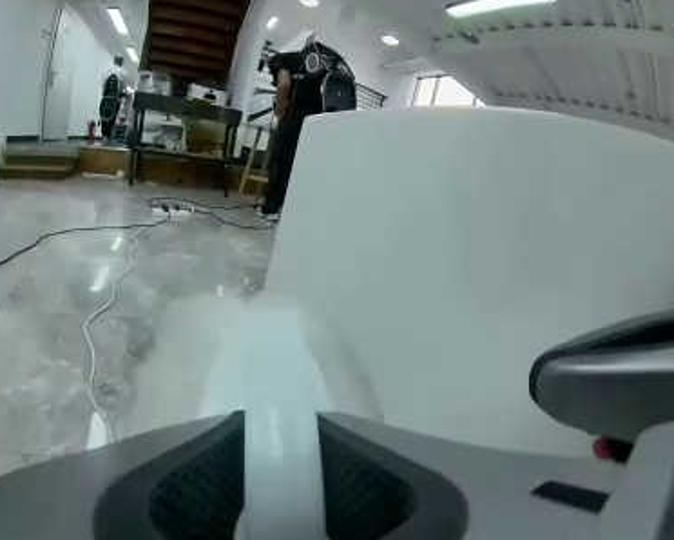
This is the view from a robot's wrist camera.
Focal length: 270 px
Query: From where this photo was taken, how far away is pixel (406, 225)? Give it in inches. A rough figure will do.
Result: The depth is 14 inches.
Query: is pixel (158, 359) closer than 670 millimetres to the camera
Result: yep
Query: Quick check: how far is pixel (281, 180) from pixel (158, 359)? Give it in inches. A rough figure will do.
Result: Estimated: 66 inches.
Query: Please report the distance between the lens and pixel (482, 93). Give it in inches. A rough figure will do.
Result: Roughly 172 inches from the viewpoint.
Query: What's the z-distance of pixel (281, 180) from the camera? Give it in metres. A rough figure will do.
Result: About 1.92 metres.
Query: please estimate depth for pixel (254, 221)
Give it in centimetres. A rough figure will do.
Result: It's about 183 centimetres away.
